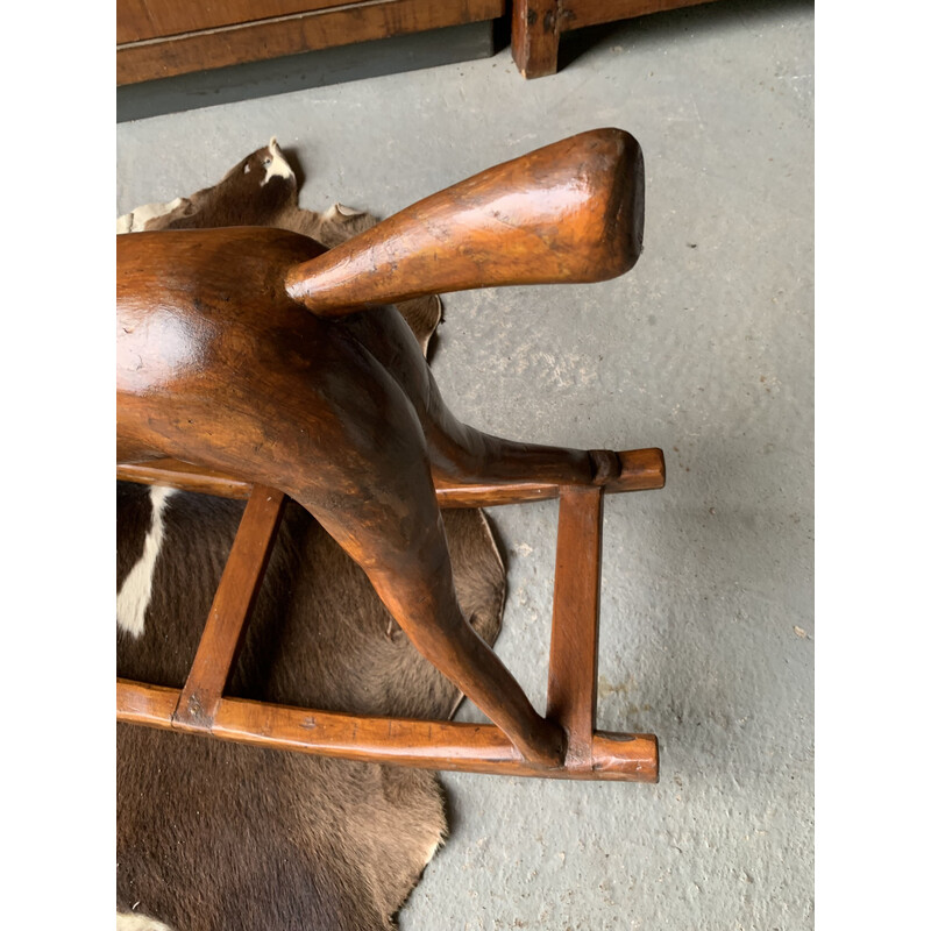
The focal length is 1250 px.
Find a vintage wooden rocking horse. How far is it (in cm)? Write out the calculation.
Location: (382, 446)
Edges: (349, 241), (433, 767)
Size in pixels = √((433 − 349)² + (767 − 241)²) = 533 px
Actual size ≈ 47.0 cm
Distance from the camera = focal length × actual size / size in pixels = 1250 × 47.0 / 533 = 110.2 cm
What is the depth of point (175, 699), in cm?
156.9
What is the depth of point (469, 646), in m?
1.319
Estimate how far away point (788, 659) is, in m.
1.661
